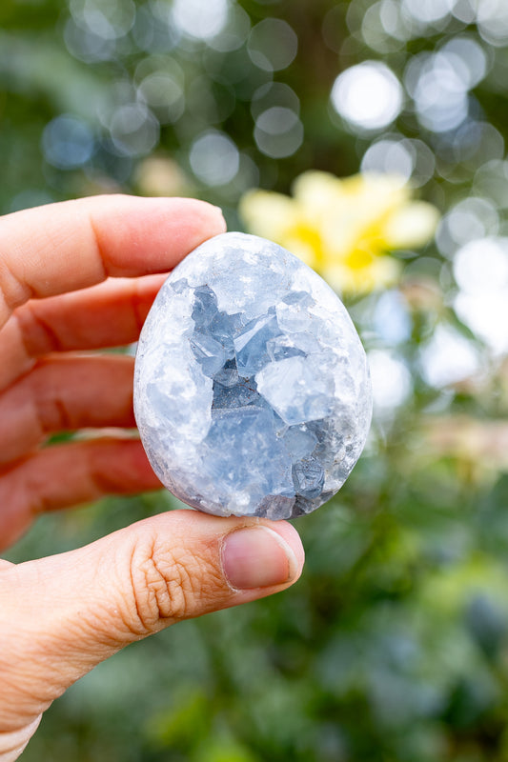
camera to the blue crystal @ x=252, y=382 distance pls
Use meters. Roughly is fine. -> 0.18
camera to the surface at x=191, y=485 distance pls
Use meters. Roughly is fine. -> 0.18
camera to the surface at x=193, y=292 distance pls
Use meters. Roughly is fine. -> 0.19
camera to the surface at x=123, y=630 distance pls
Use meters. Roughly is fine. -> 0.18
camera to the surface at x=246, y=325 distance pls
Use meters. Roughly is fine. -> 0.19
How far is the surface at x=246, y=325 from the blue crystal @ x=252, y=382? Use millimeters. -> 12
